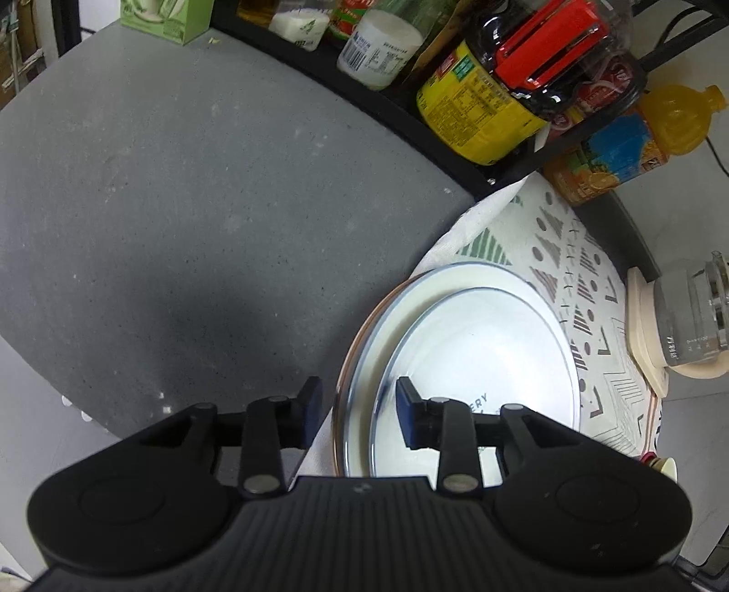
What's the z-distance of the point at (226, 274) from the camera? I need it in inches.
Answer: around 7.2 inches
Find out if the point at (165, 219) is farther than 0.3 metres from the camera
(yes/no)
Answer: no
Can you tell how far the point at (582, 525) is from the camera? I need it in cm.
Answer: around 4.2 centimetres
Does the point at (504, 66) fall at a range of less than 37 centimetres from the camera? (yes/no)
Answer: yes
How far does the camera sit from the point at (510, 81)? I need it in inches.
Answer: around 7.2 inches
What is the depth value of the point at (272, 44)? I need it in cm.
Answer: around 21.7 centimetres
